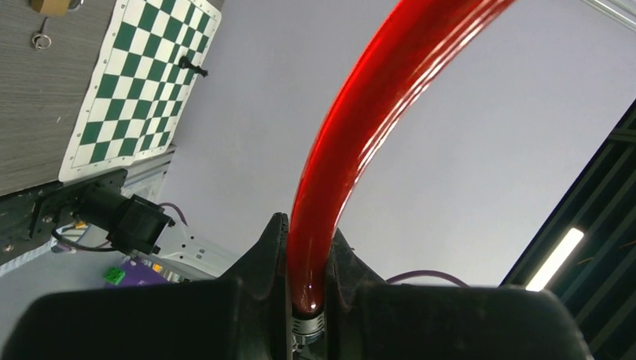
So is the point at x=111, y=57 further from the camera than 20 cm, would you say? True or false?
True.
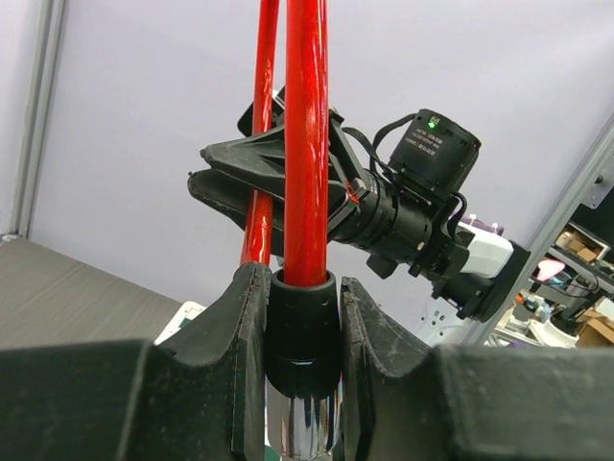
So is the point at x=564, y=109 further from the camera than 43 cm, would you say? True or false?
True.
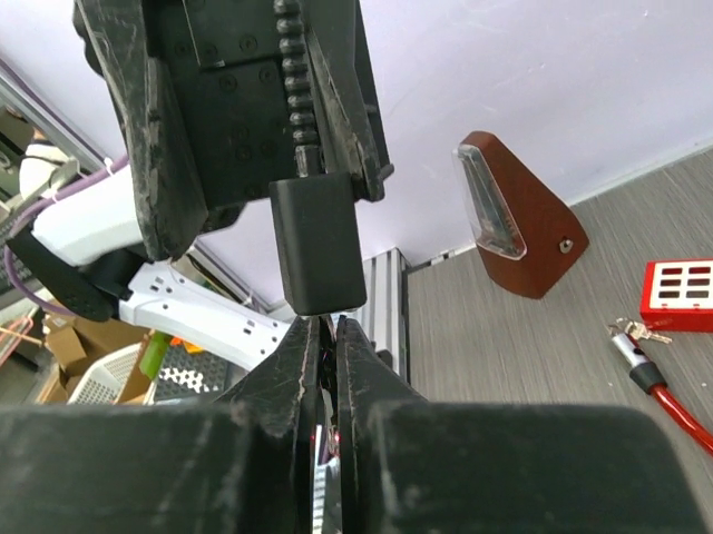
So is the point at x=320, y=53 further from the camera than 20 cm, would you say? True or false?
False.
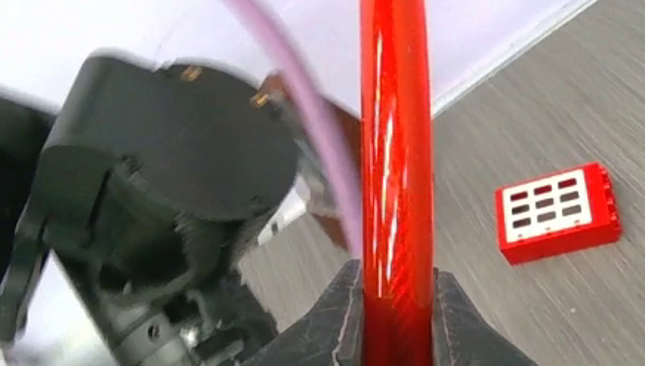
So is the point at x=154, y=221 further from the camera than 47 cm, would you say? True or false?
False.
